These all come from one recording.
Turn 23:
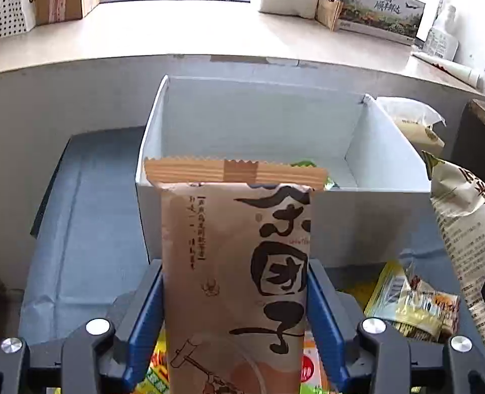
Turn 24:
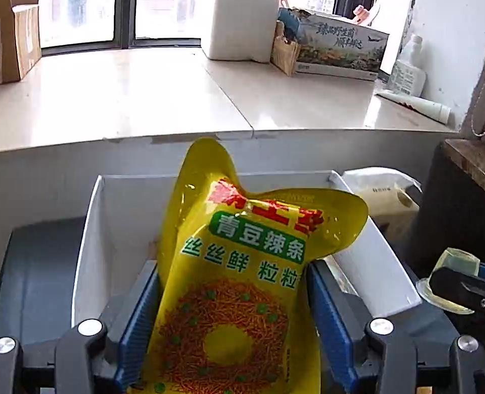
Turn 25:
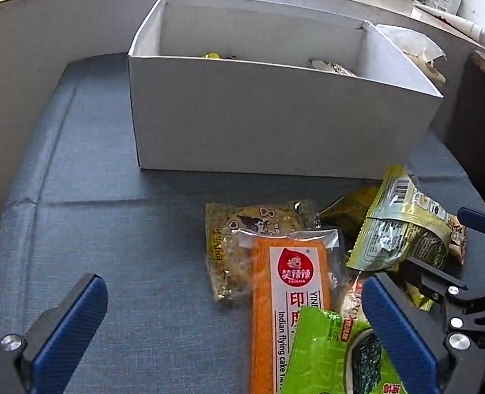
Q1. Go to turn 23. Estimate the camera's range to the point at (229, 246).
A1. 10.5 cm or so.

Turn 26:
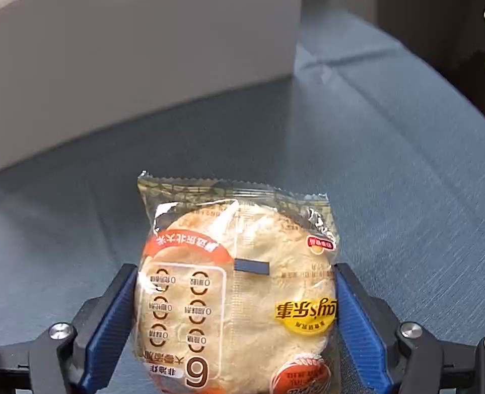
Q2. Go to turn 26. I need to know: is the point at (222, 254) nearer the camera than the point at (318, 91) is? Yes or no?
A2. Yes

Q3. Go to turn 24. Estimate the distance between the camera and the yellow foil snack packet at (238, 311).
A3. Roughly 10.0 cm.

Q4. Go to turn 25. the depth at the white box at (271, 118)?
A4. The depth is 25.5 cm.

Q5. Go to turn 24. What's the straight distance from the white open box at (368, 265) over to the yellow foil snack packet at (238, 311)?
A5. It comes to 26.1 cm.

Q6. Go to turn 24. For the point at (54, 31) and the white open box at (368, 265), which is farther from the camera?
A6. The point at (54, 31), it's more distant.

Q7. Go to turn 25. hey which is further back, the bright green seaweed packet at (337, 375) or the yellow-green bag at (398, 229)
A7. Probably the yellow-green bag.

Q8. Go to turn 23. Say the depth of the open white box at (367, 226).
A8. Approximately 28.4 cm.

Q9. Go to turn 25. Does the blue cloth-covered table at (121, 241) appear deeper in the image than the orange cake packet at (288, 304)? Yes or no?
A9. Yes

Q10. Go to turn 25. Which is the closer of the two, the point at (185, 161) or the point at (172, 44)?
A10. The point at (185, 161) is nearer.

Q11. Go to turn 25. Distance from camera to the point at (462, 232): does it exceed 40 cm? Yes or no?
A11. No

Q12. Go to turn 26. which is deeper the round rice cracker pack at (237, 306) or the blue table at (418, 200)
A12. Looks like the blue table.

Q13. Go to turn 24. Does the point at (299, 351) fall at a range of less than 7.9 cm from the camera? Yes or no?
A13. No

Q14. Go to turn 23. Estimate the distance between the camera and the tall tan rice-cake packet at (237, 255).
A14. Maybe 10.5 cm.

